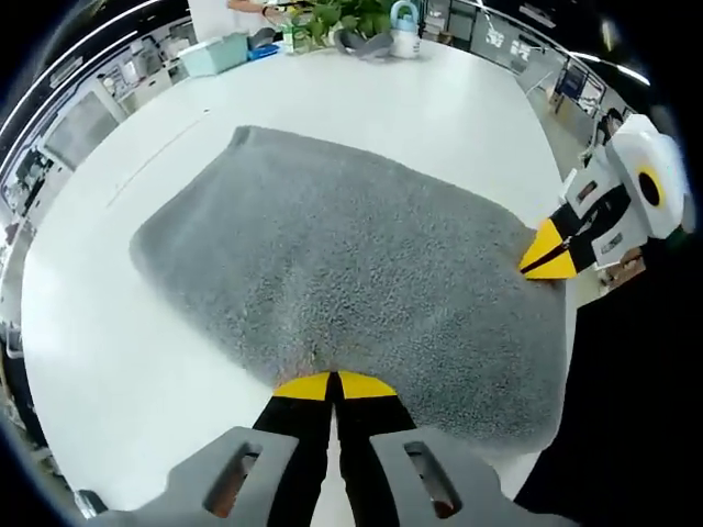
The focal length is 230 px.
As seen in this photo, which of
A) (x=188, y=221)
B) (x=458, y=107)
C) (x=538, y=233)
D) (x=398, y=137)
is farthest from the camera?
(x=458, y=107)

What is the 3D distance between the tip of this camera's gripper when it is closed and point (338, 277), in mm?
47

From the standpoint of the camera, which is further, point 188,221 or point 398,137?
point 398,137

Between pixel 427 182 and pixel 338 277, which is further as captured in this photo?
pixel 427 182

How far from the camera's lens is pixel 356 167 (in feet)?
0.598

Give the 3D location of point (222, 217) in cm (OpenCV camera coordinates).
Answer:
(-9.1, -3.8, 15.9)

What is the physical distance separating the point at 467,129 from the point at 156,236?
390 millimetres

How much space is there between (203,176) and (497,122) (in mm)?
449

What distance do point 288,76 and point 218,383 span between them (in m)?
0.523

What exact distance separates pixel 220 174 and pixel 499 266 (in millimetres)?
245

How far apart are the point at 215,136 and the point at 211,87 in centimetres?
34.2

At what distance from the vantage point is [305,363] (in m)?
0.114

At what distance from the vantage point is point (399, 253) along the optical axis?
0.143 m

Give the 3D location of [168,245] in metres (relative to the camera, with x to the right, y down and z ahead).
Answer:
(-0.138, -0.018, 0.148)

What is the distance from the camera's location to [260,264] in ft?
0.464

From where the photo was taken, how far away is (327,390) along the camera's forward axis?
8.8 centimetres

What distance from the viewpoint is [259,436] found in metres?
0.055

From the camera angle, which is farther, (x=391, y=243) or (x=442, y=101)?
(x=442, y=101)

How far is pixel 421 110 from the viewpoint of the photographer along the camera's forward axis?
10.57 inches

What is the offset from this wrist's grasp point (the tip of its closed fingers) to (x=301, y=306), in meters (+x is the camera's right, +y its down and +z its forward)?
(-0.020, -0.029, 0.004)

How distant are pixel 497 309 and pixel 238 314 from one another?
0.529 feet

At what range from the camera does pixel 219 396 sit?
116 mm

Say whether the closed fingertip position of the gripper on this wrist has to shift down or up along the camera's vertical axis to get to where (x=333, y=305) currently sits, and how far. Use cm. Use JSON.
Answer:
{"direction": "up", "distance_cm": 3.0}

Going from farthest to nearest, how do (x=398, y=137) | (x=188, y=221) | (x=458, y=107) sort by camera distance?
(x=458, y=107), (x=398, y=137), (x=188, y=221)

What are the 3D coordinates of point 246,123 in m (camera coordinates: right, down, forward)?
(-0.130, -0.196, 0.253)

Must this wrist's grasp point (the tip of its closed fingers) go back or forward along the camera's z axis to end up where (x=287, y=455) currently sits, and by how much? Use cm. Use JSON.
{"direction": "back", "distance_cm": 7.6}

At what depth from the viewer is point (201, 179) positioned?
0.182 meters
